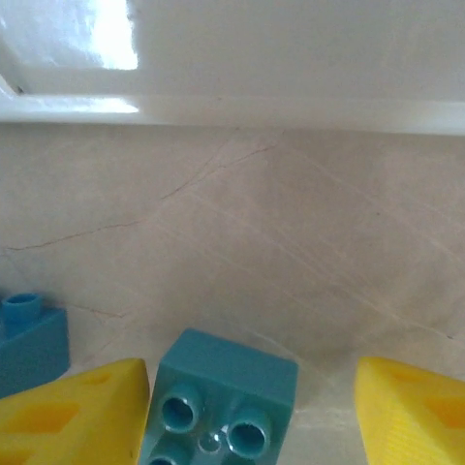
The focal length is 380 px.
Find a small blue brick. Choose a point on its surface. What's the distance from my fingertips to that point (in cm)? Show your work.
Where the fingertips would meet: pixel (250, 377), depth ≈ 9.3 cm
Small blue brick: pixel (220, 402), depth ≈ 8.3 cm
Ahead = object depth - fingertip depth = 8.3 - 9.3 = -1.0 cm
Right of the fingertips ≈ -0.7 cm
Down from the fingertips ≈ 0.2 cm
Total distance = √(ahead² + right² + down²) = √((-1.0)² + (-0.7)² + 0.2²) = 1.2 cm
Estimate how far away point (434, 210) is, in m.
0.087
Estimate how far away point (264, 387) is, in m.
0.086
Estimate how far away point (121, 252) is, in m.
0.104
